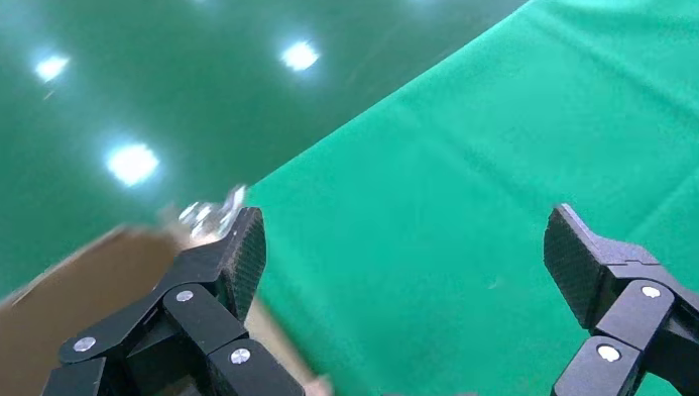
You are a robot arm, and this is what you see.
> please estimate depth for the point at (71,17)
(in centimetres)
about 63 centimetres
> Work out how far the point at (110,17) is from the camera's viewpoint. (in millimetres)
about 627 millimetres
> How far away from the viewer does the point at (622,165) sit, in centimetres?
about 49 centimetres
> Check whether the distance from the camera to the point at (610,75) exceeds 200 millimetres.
yes
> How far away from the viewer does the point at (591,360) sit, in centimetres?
about 8 centimetres
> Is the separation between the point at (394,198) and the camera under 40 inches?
yes
